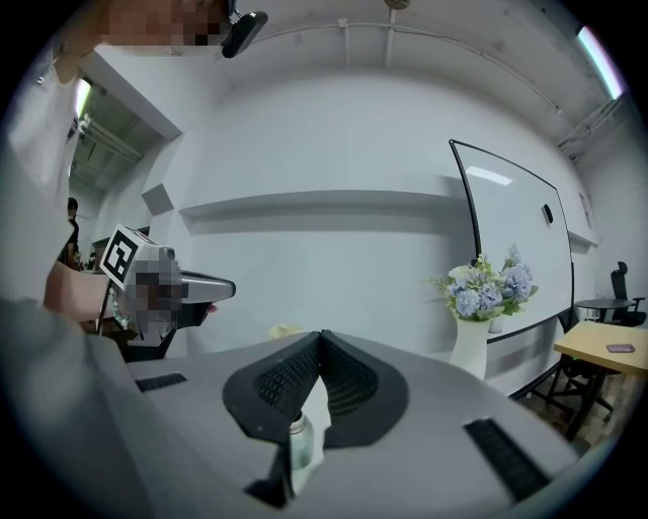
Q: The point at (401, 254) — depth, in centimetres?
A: 79.2 centimetres.
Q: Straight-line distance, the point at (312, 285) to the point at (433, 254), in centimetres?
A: 71.8 centimetres.
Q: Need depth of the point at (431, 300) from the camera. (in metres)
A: 0.735 metres.
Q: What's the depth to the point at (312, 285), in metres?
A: 0.840 metres.
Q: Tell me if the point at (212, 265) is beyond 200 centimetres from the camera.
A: No.
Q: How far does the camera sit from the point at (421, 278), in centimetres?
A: 75.9 centimetres.
